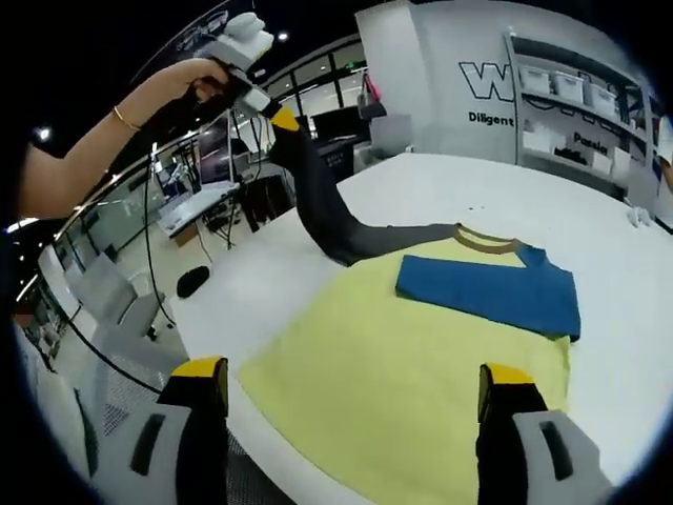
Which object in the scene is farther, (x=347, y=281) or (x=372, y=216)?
(x=372, y=216)

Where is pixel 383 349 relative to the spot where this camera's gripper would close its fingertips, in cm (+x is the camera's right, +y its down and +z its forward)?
(2.8, 4.2, 10.7)

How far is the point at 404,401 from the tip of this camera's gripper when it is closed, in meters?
0.105

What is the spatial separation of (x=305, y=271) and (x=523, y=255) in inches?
15.15

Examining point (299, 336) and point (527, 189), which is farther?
point (527, 189)

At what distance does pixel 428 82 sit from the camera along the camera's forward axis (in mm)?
1701

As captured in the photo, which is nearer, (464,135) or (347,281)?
(347,281)

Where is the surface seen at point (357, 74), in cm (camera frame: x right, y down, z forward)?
(13.8, -309.8, 264.9)

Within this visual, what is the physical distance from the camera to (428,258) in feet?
1.106

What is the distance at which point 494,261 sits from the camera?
0.984 feet

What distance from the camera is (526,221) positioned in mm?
375

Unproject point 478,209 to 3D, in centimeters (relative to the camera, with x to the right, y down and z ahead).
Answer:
(30.6, -12.5, 44.6)

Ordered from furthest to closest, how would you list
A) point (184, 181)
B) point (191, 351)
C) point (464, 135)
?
1. point (184, 181)
2. point (464, 135)
3. point (191, 351)

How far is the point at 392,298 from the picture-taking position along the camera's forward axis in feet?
0.960

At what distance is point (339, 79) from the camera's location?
282.0 centimetres

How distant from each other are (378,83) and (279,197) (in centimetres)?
181.8

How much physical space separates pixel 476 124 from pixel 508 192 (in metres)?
2.128

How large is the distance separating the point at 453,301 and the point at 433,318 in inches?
1.45

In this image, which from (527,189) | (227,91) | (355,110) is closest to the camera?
(227,91)

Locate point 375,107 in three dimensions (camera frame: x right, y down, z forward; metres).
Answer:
(0.314, -1.784, 2.078)

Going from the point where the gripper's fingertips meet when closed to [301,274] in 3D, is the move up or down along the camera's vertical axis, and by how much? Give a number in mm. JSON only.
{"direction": "up", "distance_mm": 36}

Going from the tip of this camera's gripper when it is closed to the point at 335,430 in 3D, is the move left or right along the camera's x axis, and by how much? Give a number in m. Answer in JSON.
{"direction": "left", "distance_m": 0.023}

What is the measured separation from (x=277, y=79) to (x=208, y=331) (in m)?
5.220

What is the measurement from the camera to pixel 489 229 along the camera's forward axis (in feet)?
1.234

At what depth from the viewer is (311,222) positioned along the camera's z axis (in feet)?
1.196

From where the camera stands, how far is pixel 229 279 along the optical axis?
422mm

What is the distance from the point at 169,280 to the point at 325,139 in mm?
2681
